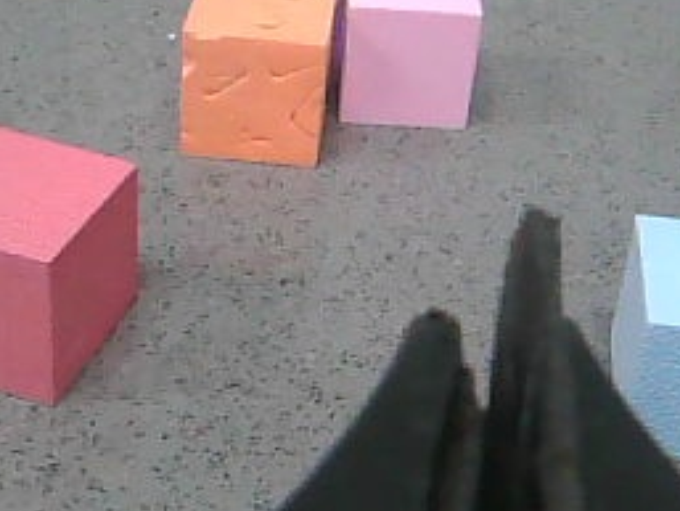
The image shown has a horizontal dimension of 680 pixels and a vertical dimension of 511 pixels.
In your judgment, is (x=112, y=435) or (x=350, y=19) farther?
(x=350, y=19)

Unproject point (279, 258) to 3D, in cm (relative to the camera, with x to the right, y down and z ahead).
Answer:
(-2.4, 0.1, 52.2)

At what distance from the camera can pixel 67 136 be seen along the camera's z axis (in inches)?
23.02

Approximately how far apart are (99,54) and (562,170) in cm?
23.3

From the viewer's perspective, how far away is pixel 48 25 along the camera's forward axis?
2.181 feet

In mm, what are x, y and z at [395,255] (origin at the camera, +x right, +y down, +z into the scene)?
(22, 0, 528)

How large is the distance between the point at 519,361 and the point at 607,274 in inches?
16.88

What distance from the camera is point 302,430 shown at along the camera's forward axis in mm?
449

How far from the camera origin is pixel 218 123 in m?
0.56

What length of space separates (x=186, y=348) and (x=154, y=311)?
23mm

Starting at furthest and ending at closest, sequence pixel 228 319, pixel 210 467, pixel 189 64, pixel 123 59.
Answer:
pixel 123 59 → pixel 189 64 → pixel 228 319 → pixel 210 467

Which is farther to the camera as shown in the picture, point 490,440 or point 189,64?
point 189,64

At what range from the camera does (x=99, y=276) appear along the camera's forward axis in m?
0.46

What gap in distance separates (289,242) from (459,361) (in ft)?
1.39

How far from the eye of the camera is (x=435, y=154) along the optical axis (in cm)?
59.0

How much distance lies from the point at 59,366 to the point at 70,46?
9.72 inches

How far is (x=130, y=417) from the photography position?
1.483 ft

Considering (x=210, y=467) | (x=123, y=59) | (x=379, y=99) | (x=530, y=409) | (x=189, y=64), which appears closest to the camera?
(x=530, y=409)

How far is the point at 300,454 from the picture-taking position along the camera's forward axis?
1.445 feet

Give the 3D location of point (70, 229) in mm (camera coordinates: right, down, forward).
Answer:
(-85, -9, 430)

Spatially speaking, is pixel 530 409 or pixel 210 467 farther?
pixel 210 467

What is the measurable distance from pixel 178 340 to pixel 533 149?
20.1 cm

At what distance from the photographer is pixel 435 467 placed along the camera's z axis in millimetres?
90
